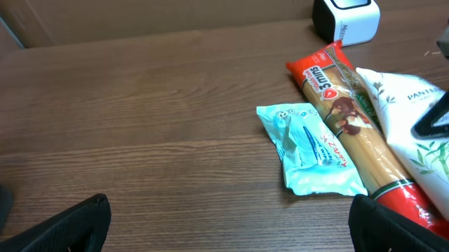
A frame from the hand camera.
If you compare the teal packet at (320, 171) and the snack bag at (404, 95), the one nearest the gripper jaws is the teal packet.
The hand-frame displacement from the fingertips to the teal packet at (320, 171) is 3.9 inches right, 2.8 inches down and 4.7 inches forward.
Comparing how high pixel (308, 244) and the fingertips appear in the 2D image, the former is lower.
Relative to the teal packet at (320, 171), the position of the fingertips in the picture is lower.
